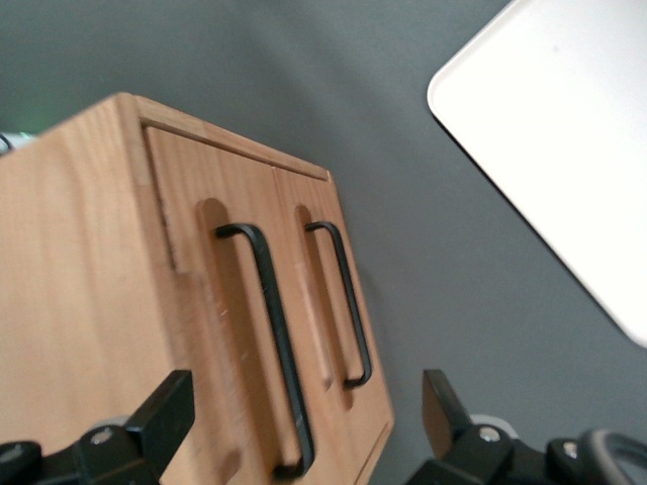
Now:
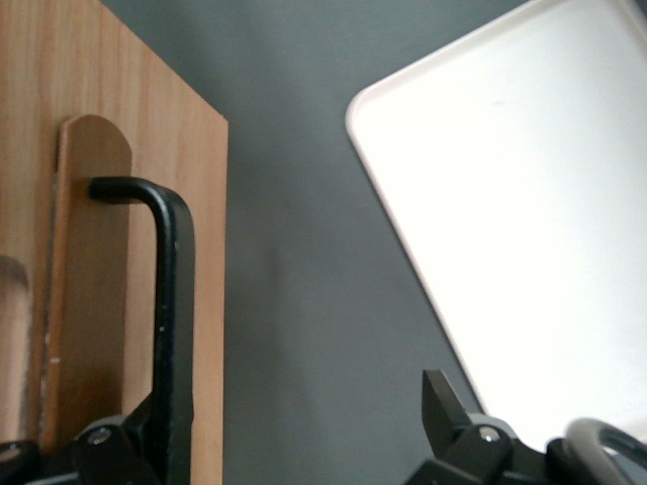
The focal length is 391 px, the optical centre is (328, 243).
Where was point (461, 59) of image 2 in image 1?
[513, 22]
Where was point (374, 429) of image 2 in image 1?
[510, 343]
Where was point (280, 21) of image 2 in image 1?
[350, 39]
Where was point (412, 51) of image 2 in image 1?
[468, 28]
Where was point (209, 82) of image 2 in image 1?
[306, 105]
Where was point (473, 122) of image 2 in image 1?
[537, 73]
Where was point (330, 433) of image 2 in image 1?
[474, 354]
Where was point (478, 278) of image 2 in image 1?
[572, 202]
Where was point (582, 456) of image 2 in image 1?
on the gripper
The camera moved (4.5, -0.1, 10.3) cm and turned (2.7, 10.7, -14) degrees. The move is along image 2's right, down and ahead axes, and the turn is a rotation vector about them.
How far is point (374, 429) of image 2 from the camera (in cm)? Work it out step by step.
Same point in image 1: (510, 343)
Lens distortion: small
With the camera's turn undone = (510, 343) rotated by (-2.7, -10.7, 14) degrees = (400, 387)
Shift in y = 387 - 429 = -42 px
Pixels from centre = 387 - 243 = 144 px
Depth = (focal length * move down - pixels from centre * move ahead) / shift = (391 * (-0.1) - 144 * 10.3) / (-42) = (-39.1 - 1483.2) / (-42) = -1522.3 / (-42) = 36.2 cm
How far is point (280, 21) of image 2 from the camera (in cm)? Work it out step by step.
Same point in image 1: (350, 39)
Lens distortion: small
With the camera's turn undone = (350, 39) rotated by (-2.7, -10.7, 14) degrees = (323, 65)
Shift in y = 65 - 21 = 44 px
Pixels from centre = 65 - 243 = -178 px
Depth = (focal length * move down - pixels from centre * move ahead) / shift = (391 * (-0.1) - (-178) * 10.3) / 44 = (-39.1 - (-1833.4)) / 44 = 1794.3 / 44 = 40.8 cm
